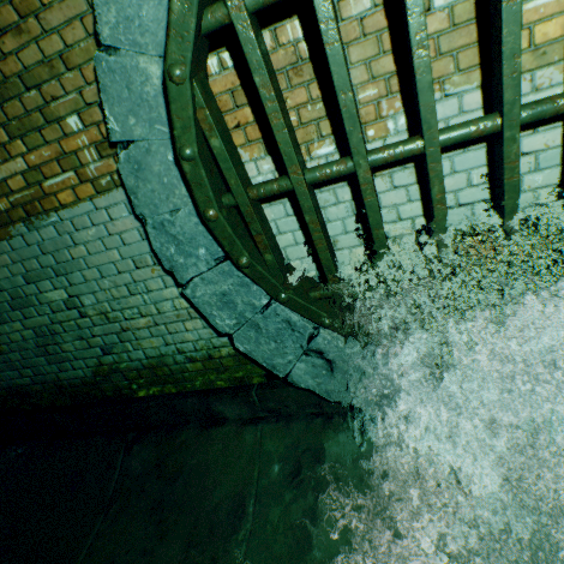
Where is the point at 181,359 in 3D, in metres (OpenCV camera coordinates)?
(-0.79, 0.62, 3.03)

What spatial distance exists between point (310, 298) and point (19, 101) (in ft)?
6.83

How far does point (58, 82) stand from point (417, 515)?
3208 mm

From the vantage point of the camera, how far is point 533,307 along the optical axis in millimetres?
2202

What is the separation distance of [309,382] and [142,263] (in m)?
1.42

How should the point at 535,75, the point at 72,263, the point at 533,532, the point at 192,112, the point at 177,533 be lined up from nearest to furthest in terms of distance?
the point at 192,112 → the point at 535,75 → the point at 533,532 → the point at 177,533 → the point at 72,263

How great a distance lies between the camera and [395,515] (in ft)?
7.22

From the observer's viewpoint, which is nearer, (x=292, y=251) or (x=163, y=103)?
(x=163, y=103)

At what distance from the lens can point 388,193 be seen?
2148 millimetres

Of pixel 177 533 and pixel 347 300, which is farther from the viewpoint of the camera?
pixel 177 533

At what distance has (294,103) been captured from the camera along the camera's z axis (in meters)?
2.04

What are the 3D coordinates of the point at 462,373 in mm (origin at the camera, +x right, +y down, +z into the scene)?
(1043, 532, 2198)

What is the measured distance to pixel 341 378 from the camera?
2.40 metres

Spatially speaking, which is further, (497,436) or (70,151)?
(70,151)

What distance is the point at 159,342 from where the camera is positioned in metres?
3.01

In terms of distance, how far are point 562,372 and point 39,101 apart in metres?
3.34

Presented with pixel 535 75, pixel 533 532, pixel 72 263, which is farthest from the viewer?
pixel 72 263

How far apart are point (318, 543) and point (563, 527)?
1.29 m

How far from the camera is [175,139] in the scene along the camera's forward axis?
5.66 ft

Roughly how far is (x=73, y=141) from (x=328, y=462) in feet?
8.58

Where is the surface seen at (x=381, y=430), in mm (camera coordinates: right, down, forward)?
(660, 990, 2529)

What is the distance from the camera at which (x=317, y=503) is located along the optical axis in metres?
2.40

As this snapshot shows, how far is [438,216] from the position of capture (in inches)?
72.4
